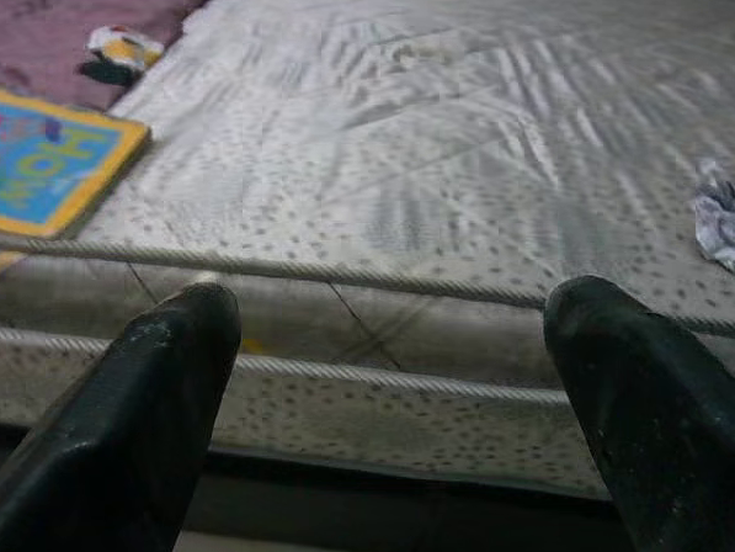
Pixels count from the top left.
<question>Is it the case that the spot at pixel (120,95) is closer to the camera than the yellow-edged book at (36,155)?</question>
<answer>no</answer>
<question>Could you estimate how far the mattress at (459,146) is from the camera, in meters?</question>
<answer>0.505 metres</answer>
<question>How much farther into the scene does the spot at pixel (331,212) lie than the spot at pixel (211,405), in meters?</question>
<answer>0.322 metres</answer>
